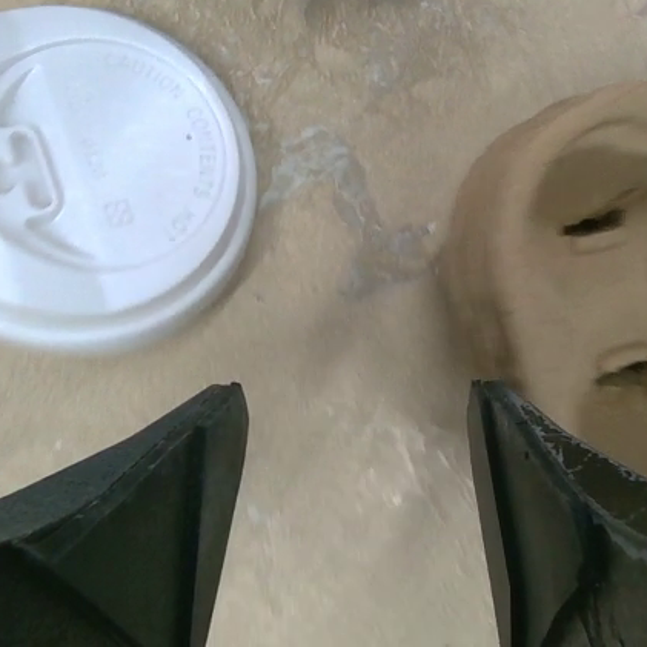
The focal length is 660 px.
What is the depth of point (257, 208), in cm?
19.5
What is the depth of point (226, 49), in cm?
19.3
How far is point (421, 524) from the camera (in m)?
0.210
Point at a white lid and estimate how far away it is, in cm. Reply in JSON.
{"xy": [65, 171], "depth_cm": 15.8}
